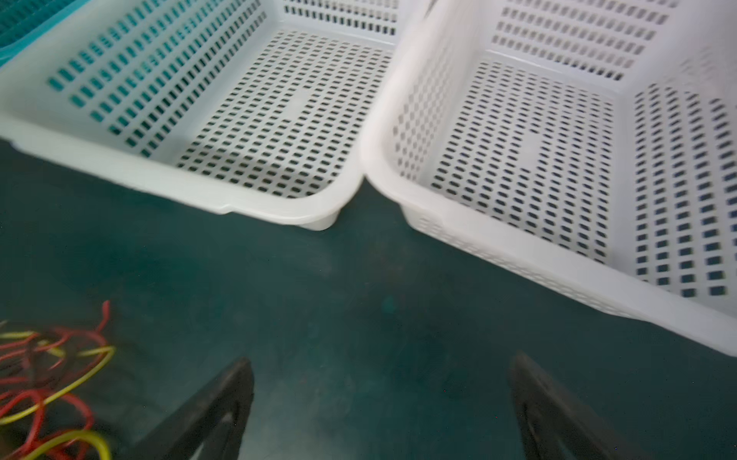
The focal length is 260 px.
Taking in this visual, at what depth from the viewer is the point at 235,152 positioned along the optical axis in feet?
0.900

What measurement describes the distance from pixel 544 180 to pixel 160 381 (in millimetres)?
371

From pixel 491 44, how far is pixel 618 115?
0.174 meters

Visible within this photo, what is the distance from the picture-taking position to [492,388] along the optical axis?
19.3cm

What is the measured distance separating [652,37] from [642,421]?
358mm

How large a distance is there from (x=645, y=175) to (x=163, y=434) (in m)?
0.368

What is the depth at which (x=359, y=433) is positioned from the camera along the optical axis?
0.592 feet

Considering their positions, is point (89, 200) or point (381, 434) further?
point (89, 200)

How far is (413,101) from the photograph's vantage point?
19.2 centimetres

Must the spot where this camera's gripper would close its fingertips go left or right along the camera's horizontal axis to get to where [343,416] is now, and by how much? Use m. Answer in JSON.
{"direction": "left", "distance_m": 0.026}

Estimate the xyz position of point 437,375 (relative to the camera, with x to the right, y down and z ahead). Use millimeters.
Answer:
(42, 109, 196)

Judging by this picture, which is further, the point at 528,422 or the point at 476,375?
the point at 476,375

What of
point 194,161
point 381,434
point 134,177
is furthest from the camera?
point 194,161

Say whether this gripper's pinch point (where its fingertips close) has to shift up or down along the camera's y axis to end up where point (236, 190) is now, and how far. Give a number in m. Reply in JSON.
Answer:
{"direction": "up", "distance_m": 0.066}

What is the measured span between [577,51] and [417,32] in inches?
9.86

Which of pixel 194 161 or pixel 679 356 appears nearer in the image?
pixel 679 356

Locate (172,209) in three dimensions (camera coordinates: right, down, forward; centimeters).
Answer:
(-20.4, -1.2, 25.2)

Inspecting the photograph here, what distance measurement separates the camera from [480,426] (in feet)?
0.601

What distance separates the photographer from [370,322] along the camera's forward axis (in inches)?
8.33

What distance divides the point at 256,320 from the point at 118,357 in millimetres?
102

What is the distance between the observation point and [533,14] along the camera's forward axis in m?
0.311

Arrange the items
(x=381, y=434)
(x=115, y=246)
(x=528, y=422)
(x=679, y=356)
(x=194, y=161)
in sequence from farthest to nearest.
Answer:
1. (x=194, y=161)
2. (x=115, y=246)
3. (x=679, y=356)
4. (x=381, y=434)
5. (x=528, y=422)

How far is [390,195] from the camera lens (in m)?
0.136

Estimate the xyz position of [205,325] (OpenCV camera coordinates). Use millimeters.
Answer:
(-142, 78, 208)

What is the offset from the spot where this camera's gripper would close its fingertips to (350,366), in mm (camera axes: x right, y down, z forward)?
(-22, 53, 103)

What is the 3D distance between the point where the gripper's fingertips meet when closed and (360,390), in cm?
11.9

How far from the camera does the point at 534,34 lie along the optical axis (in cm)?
32.5
